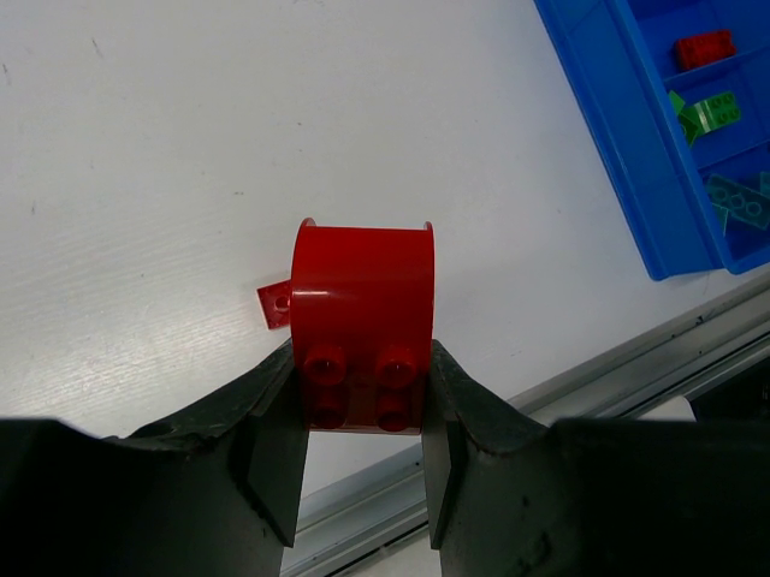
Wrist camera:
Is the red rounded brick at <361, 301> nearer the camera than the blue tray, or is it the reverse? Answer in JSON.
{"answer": "red rounded brick"}
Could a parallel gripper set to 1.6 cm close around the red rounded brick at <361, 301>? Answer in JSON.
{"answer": false}
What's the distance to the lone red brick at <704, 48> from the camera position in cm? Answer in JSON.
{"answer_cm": 46.4}
